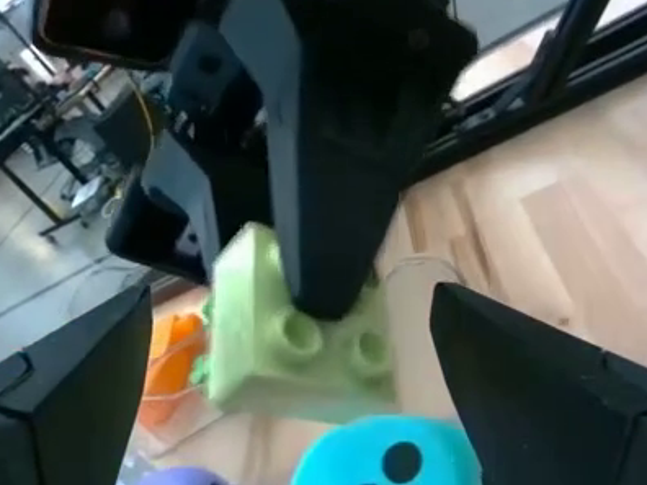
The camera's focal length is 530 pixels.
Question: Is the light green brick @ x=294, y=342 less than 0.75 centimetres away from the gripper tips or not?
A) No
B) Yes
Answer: A

